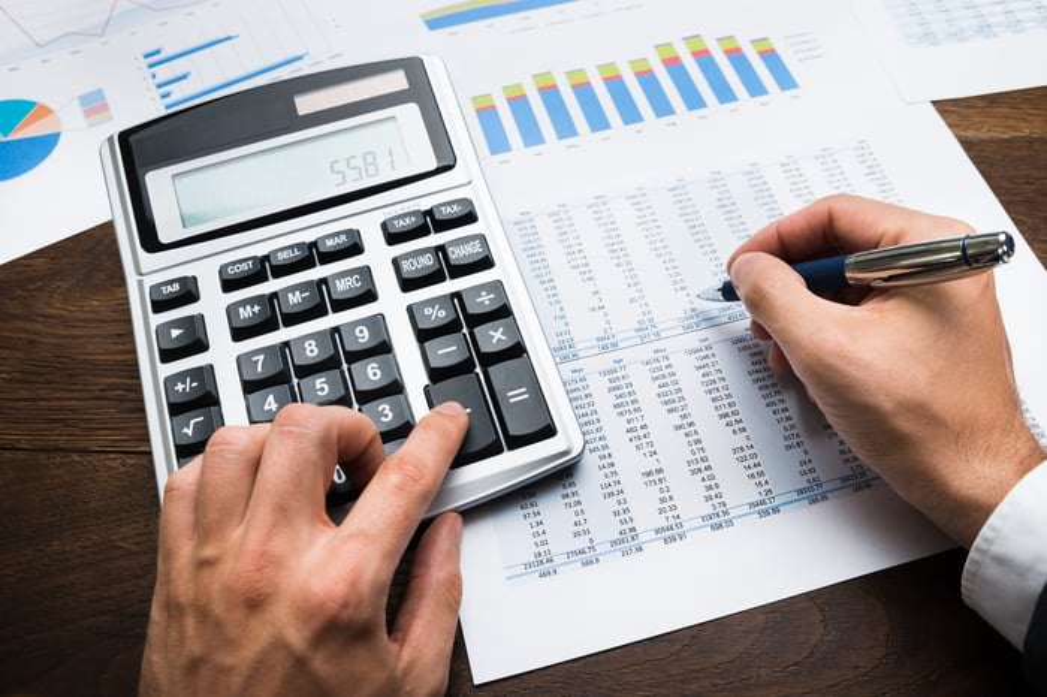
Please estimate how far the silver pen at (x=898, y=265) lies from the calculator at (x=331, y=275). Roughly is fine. 21 cm.
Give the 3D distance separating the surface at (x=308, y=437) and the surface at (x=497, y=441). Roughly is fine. 7 cm.
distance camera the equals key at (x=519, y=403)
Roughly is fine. 45 cm.
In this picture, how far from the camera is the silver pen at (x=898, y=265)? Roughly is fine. 44 cm.
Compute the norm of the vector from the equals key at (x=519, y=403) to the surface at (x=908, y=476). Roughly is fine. 14 cm.
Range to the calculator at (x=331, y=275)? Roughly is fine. 48 cm.
